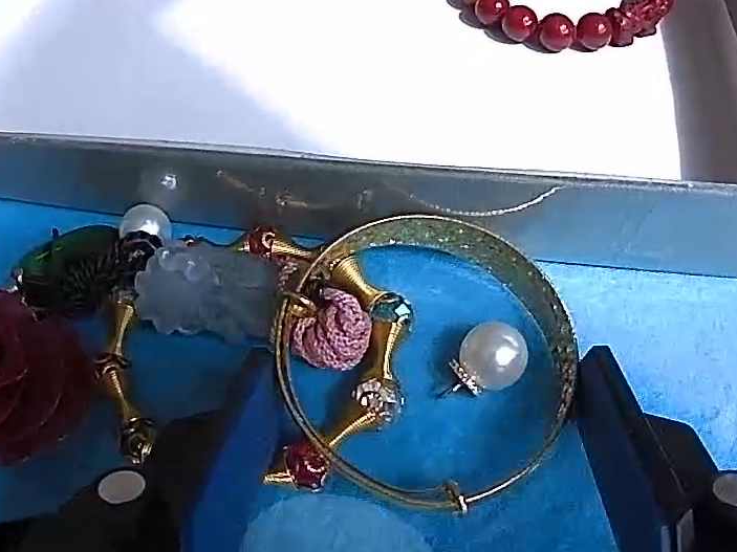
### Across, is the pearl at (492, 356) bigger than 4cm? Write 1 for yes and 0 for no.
0

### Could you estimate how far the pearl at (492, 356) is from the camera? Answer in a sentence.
I'd estimate 12cm.

